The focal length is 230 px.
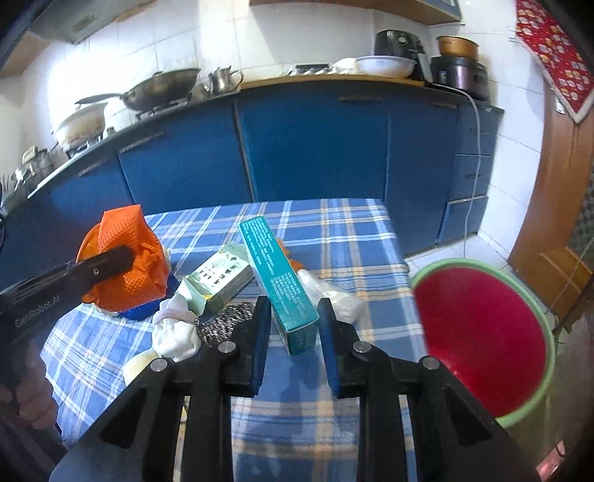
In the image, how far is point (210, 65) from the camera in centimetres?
77.0

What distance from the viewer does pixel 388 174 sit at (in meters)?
0.75

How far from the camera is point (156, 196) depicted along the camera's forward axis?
589 millimetres

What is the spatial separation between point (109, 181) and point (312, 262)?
67.0 centimetres

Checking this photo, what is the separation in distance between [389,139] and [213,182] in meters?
0.58

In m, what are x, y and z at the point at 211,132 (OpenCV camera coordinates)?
(-0.231, -0.295, 0.540)

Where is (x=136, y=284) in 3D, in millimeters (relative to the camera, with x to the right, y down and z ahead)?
(-119, 32, 136)

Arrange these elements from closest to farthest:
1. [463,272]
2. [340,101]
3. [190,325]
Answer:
1. [190,325]
2. [463,272]
3. [340,101]

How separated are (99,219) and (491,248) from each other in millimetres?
1856

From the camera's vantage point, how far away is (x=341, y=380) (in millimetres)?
62

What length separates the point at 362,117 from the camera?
1.994 feet

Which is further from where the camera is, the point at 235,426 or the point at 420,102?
the point at 420,102

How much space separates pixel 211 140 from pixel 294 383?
600 mm

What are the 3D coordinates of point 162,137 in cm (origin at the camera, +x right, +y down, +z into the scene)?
(-36.9, -28.7, 50.3)

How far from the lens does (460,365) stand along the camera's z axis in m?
0.32

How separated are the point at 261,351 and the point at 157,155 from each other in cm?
65.0

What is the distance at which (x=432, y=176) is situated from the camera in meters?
0.79

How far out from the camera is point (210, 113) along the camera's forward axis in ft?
1.67

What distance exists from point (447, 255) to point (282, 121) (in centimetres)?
102.1

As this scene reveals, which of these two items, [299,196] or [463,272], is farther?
[299,196]

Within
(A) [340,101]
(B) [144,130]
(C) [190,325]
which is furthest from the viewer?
(A) [340,101]

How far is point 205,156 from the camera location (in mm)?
572

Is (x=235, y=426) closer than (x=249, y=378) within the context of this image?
No
